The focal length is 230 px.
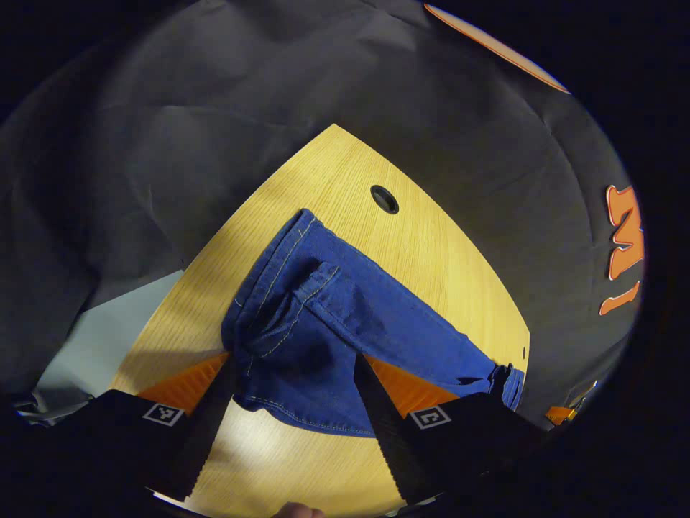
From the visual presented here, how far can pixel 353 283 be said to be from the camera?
22.9 centimetres

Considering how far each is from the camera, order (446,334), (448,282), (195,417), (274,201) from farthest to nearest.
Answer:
1. (448,282)
2. (446,334)
3. (274,201)
4. (195,417)

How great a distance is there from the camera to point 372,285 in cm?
24.6

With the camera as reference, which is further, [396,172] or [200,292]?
[396,172]

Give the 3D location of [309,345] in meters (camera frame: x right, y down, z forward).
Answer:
(-0.026, 0.080, 0.173)

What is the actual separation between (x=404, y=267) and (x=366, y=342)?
13.8 centimetres

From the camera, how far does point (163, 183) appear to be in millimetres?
345

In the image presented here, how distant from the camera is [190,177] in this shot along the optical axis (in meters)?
0.373

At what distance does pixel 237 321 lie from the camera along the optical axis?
0.492ft

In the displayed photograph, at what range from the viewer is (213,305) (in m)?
0.146

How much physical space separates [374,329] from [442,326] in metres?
0.134

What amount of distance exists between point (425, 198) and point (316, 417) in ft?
1.545

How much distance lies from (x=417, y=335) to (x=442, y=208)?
0.364m

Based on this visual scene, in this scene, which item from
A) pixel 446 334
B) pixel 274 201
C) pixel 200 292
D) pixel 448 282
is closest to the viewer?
pixel 200 292

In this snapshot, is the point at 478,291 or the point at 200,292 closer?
the point at 200,292

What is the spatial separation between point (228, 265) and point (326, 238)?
106 millimetres

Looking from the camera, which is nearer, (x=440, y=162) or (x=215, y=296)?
(x=215, y=296)

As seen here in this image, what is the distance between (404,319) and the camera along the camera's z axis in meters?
0.256

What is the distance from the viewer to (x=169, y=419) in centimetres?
4.6

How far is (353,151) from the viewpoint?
373mm

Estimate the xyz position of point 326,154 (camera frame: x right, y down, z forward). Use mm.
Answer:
(-21, -182, 319)

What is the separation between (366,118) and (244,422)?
53.3 centimetres

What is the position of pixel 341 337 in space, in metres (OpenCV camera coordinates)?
(-0.001, 0.079, 0.195)
